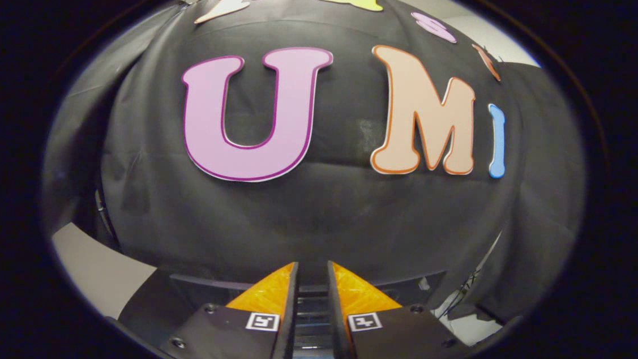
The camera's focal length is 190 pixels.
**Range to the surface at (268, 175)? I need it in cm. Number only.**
33.0

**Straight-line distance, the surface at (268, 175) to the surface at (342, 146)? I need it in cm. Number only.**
14.5

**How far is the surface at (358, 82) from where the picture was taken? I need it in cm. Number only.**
28.1

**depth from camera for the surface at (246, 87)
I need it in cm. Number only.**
28.4

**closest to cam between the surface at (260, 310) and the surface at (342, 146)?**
surface at (260, 310)

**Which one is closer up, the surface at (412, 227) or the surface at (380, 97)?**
surface at (380, 97)

